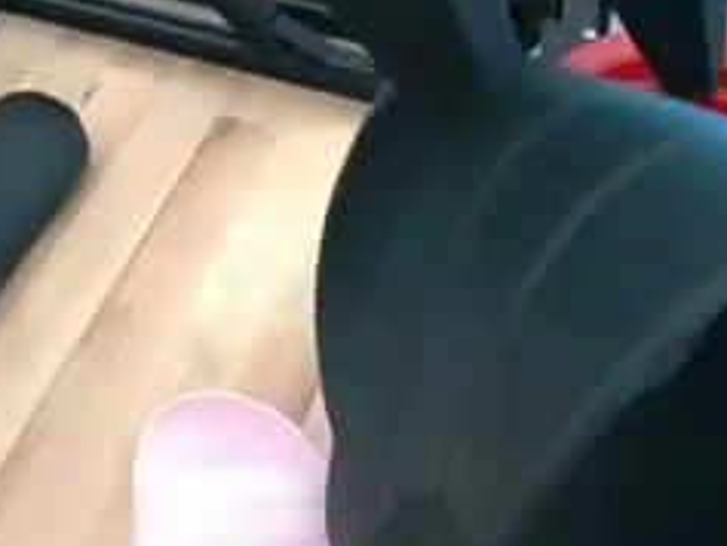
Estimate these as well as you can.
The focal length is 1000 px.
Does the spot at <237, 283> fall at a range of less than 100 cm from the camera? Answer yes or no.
Yes.

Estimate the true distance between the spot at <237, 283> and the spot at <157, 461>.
14.5 cm.

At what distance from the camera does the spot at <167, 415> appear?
50.4 cm.

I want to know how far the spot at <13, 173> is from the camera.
59.4 cm.

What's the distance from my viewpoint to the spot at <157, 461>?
47.1 cm.

